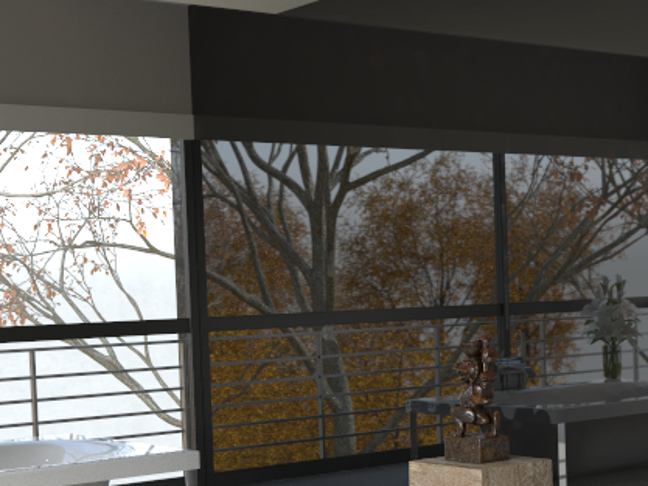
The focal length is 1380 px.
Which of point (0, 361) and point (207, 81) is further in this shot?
point (0, 361)

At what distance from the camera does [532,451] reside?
245 inches

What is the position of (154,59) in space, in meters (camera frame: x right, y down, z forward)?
(-1.02, -1.10, 8.48)

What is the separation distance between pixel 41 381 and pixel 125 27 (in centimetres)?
271

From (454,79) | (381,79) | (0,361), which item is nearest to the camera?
(454,79)

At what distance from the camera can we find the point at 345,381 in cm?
737

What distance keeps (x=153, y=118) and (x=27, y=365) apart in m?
2.24

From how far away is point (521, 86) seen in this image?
20.6 ft

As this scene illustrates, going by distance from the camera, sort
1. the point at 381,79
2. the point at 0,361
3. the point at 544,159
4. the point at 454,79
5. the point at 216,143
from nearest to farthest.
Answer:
the point at 544,159 → the point at 454,79 → the point at 381,79 → the point at 216,143 → the point at 0,361

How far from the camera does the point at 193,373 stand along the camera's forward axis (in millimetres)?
8533

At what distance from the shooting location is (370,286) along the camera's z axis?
719 centimetres

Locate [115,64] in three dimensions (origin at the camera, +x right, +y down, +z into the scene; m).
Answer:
(-1.23, -1.05, 8.32)

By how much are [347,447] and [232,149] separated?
1986 millimetres

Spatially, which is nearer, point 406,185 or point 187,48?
point 406,185

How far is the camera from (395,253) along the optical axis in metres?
7.03

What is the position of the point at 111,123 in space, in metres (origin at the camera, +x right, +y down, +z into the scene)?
(-1.25, -0.70, 8.27)

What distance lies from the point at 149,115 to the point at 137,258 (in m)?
2.19

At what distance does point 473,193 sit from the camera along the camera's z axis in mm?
6552

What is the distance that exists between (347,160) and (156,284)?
3.60 meters

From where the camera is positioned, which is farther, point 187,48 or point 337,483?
point 187,48

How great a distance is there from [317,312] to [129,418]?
3.12 meters

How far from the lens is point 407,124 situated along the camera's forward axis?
22.8 ft

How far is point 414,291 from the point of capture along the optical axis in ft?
22.7
